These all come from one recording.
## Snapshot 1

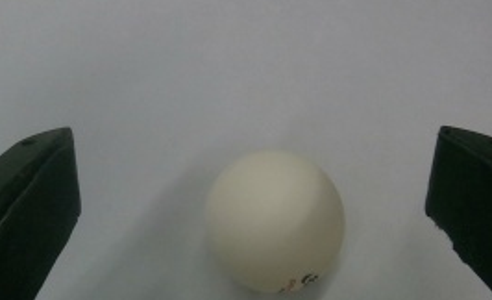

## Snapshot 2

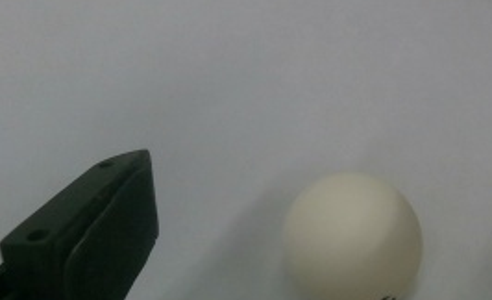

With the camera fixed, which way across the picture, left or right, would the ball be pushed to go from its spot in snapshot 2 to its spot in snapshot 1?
Left

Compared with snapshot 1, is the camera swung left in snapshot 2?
Yes

